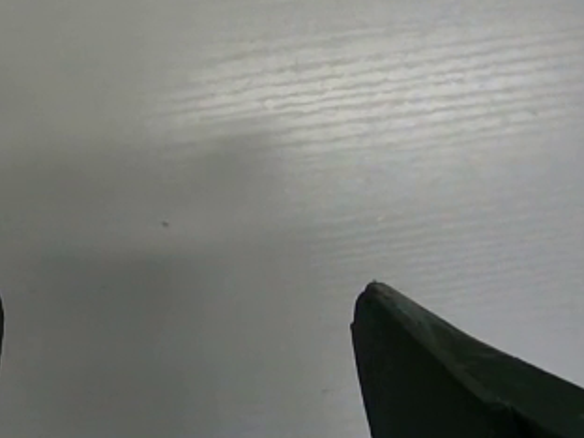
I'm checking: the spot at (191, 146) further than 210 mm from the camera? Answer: yes
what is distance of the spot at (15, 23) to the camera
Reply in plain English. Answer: The spot at (15, 23) has a depth from the camera of 259 mm.
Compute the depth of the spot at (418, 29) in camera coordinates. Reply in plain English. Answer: The depth of the spot at (418, 29) is 271 mm.
